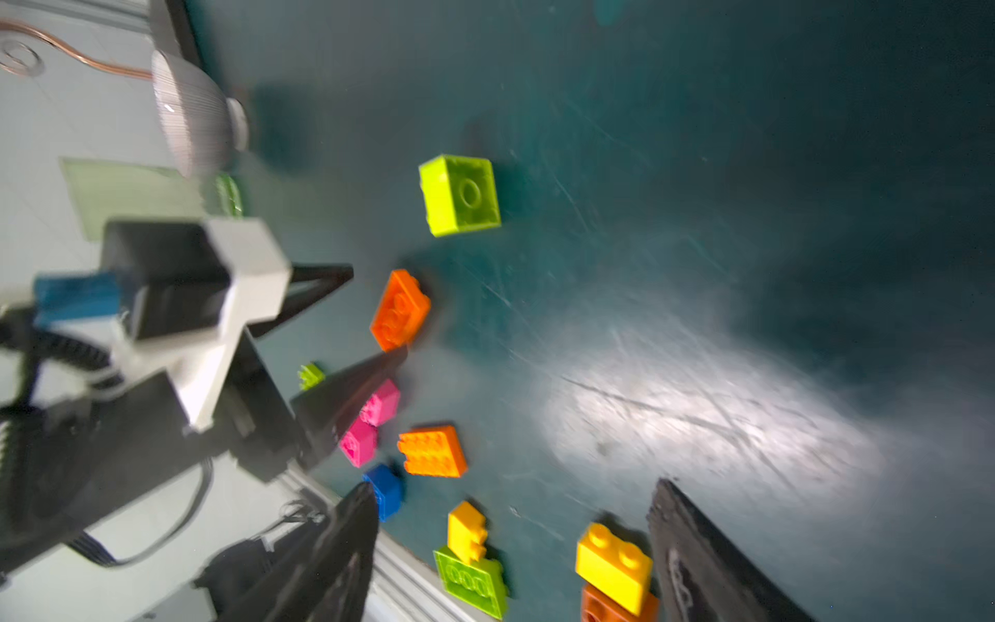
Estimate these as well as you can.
Input: To touch the lime green square brick at (457, 180), would the camera have to travel farther than the orange brick at (430, 448) is from it?
(1) yes (2) no
Output: (2) no
Input: By the rule that equal-sized things look smaller with distance, which of two equal-sized objects at these positions would seem smallest, the lime green square brick at (457, 180) or the orange brick at (430, 448)?
(1) the orange brick (2) the lime green square brick
Output: (1) the orange brick
